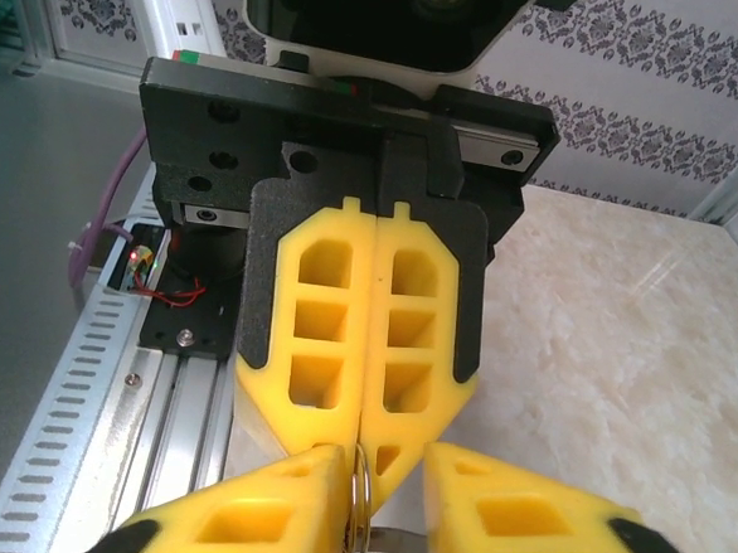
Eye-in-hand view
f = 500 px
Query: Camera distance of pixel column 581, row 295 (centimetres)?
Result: It's roughly 57.1 centimetres from the lens.
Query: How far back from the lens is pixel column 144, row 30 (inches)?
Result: The depth is 14.0 inches.
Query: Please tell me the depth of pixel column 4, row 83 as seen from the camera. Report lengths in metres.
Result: Looks like 0.550 metres.
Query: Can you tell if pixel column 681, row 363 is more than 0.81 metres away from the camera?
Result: no
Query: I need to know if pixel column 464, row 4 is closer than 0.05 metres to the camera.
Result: no
